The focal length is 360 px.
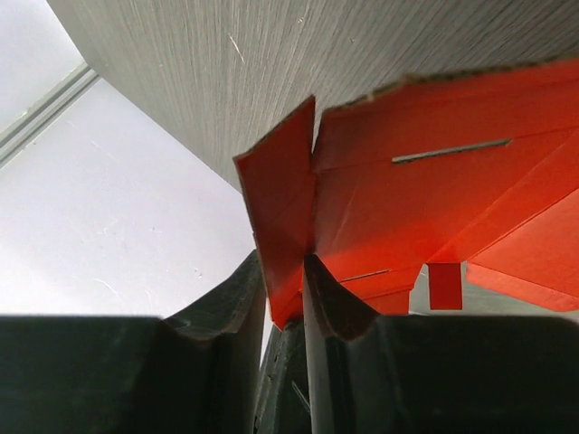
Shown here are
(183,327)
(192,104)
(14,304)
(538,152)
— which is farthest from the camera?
(14,304)

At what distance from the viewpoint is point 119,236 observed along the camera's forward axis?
0.69 metres

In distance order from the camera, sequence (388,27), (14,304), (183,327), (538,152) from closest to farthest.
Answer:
(183,327) → (538,152) → (388,27) → (14,304)

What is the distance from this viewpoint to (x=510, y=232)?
0.550 feet

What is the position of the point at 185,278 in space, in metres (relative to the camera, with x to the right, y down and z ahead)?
(-0.210, 0.124, 0.703)

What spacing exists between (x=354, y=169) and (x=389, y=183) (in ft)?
0.05

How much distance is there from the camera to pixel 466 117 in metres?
0.10

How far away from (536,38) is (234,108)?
276 millimetres

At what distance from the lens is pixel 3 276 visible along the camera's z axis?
64.0 centimetres

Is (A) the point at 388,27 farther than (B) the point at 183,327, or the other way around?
(A) the point at 388,27

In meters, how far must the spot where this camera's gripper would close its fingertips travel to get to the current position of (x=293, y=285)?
0.02

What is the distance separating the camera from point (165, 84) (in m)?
0.44

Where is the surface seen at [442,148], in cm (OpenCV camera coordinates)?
(4.6, -2.0, 10.6)

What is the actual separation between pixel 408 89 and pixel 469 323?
0.07 metres

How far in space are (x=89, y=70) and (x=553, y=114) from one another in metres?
0.80

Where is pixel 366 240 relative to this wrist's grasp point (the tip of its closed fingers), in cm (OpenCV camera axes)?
(3.6, -0.8, 0.5)

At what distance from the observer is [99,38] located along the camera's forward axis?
1.522 ft

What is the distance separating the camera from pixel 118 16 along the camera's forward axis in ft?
1.19

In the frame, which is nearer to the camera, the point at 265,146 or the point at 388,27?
the point at 265,146

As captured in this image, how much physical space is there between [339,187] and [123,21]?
0.36 m

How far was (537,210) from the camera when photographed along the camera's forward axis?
150mm

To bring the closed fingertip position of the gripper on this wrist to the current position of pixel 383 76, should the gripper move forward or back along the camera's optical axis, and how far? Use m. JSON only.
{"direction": "forward", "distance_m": 0.040}

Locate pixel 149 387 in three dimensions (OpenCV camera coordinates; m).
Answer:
(-0.014, 0.016, 0.034)

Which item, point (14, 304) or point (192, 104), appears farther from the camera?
point (14, 304)

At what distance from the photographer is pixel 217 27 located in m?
0.26

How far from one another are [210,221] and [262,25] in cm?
54.1

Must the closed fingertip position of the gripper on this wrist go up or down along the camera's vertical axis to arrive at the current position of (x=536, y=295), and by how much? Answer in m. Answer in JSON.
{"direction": "down", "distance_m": 0.025}
